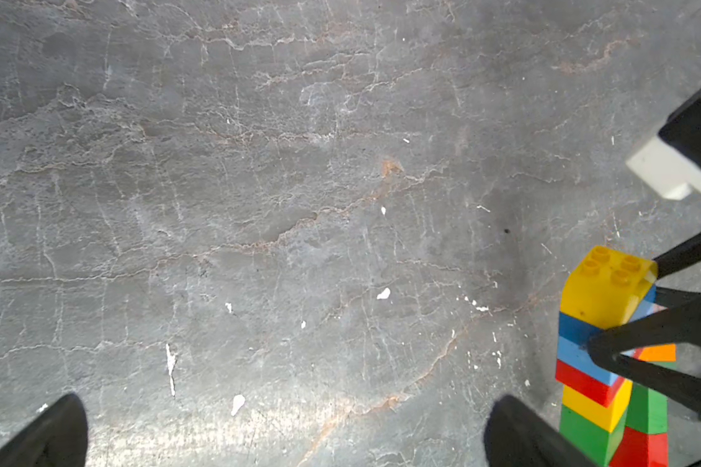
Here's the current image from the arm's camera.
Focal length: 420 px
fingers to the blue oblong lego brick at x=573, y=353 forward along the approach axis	125 millimetres
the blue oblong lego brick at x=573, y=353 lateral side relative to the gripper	right
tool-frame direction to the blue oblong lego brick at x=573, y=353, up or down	down
